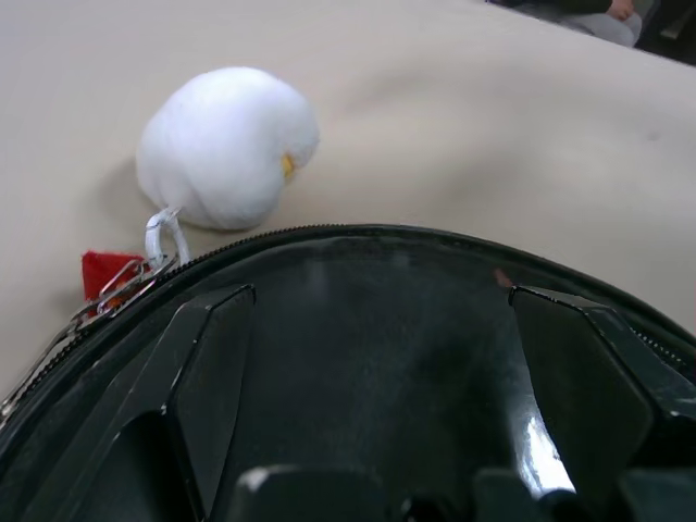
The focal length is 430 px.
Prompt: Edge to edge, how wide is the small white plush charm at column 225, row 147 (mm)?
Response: 47 millimeters

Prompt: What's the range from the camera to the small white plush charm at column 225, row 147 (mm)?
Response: 136 millimeters

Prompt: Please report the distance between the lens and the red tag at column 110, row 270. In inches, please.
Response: 4.7 inches

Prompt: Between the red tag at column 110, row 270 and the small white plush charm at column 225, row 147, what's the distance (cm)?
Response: 5.1 centimeters

